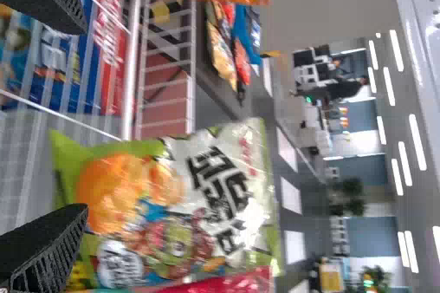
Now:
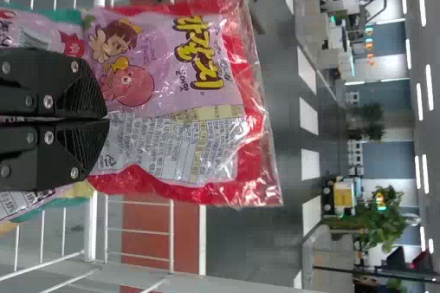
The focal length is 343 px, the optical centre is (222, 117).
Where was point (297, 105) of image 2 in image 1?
[279, 185]
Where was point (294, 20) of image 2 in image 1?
[273, 103]
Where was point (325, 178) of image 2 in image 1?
[310, 259]
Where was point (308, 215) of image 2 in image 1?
out of view
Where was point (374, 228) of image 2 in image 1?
out of view
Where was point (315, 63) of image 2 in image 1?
[295, 142]
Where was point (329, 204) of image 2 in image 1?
[317, 289]
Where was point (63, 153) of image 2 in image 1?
moved
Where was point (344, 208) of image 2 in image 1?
out of view
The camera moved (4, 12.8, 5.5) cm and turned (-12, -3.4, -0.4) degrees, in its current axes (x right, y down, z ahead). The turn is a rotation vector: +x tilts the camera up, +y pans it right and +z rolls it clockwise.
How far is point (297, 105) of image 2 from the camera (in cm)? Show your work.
In image 1: (279, 185)
Lens distortion: small
With the camera's turn undone = (279, 185) rotated by (12, 3.4, 0.4) degrees = (299, 113)
Disparity in y = 113 − 105 = 8 px, too small to triangulate
Depth by eye ≈ 560.2 cm
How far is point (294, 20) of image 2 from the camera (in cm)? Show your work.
In image 1: (273, 103)
Lens distortion: small
With the camera's turn undone = (273, 103) rotated by (12, 3.4, 0.4) degrees = (296, 29)
Disparity in y = 29 − 20 = 9 px, too small to triangulate
Depth by eye ≈ 580.1 cm
